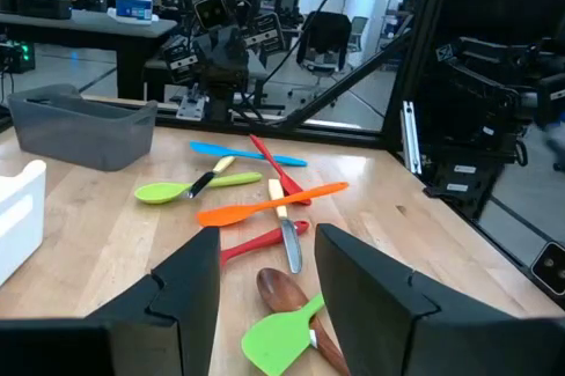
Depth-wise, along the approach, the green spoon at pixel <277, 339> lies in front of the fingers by 0.12 metres.
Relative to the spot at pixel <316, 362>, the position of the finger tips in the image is higher.
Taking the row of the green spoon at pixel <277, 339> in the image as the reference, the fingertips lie above it.
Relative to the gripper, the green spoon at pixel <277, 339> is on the right.
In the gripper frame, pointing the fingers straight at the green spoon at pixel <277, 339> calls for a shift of 0.02 metres right and 0.16 metres down.
